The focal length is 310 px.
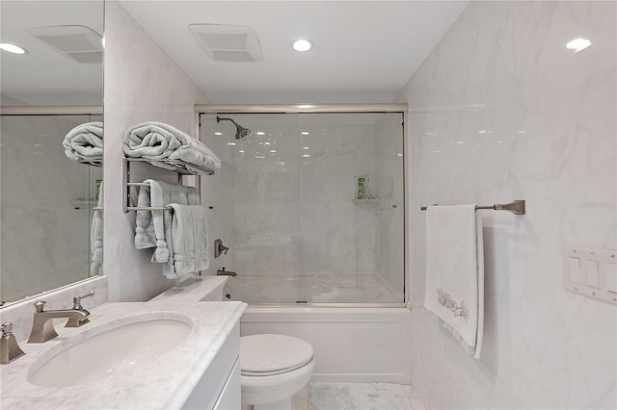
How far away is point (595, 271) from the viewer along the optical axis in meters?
0.73

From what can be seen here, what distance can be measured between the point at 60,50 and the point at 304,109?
1487 millimetres

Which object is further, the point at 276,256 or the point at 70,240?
the point at 276,256

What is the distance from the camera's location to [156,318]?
105 cm

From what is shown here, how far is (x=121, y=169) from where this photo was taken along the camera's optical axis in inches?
51.8

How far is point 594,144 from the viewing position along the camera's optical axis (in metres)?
0.73

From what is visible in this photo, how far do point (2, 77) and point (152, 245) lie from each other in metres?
0.80

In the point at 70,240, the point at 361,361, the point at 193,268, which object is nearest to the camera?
the point at 70,240

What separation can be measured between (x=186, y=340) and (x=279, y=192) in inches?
65.2

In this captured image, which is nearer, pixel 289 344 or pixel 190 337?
pixel 190 337

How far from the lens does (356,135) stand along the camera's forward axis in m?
2.44

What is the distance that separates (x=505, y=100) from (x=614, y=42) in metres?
0.39

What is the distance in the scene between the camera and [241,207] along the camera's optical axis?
2.41 metres

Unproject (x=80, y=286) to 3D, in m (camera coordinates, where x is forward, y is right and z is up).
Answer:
(1.07, -0.80, -0.29)

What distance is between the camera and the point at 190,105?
213 centimetres

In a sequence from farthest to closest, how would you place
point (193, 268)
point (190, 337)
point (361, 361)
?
point (361, 361) > point (193, 268) > point (190, 337)

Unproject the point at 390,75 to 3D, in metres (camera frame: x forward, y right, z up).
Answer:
(2.05, 0.55, 0.87)

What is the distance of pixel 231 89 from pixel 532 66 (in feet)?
6.18

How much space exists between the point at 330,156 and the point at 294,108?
459 mm

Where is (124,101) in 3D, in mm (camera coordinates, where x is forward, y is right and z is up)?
(1345, -809, 457)

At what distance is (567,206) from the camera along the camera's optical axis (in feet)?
2.67

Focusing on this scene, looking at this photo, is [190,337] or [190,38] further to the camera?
[190,38]

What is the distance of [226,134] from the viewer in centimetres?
237
